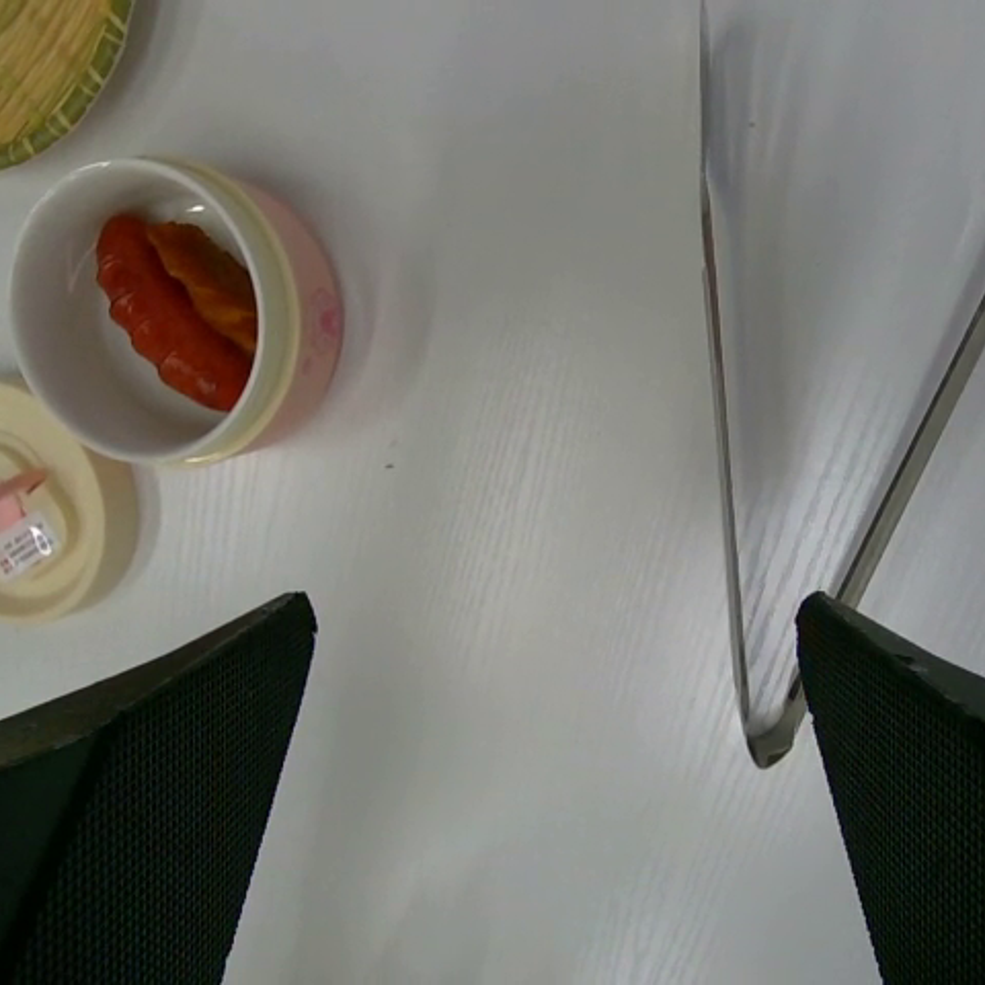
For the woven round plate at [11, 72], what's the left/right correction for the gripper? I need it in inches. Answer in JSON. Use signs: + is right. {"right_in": -8.9}
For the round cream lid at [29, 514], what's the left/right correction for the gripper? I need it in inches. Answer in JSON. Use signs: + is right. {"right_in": -9.5}
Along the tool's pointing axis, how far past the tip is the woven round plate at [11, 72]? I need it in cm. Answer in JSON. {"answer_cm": 26.6}
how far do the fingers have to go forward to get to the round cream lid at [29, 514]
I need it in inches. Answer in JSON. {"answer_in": 5.8}
